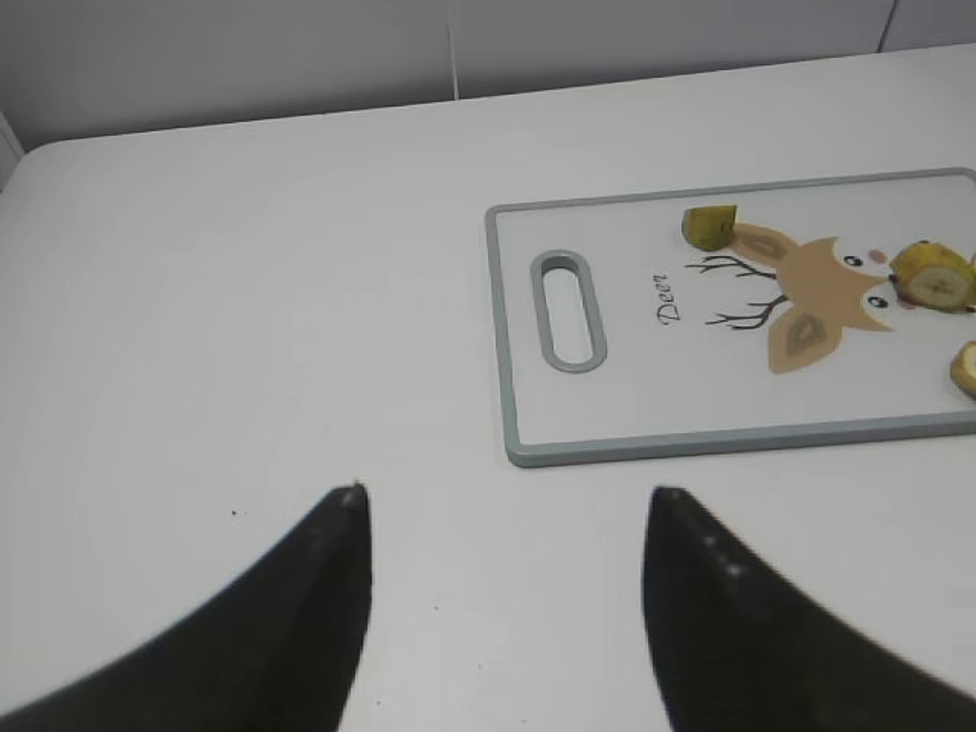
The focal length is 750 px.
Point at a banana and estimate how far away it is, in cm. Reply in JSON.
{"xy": [934, 278], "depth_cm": 45.5}
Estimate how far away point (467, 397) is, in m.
0.452
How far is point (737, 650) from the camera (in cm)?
7.9
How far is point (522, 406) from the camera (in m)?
0.440
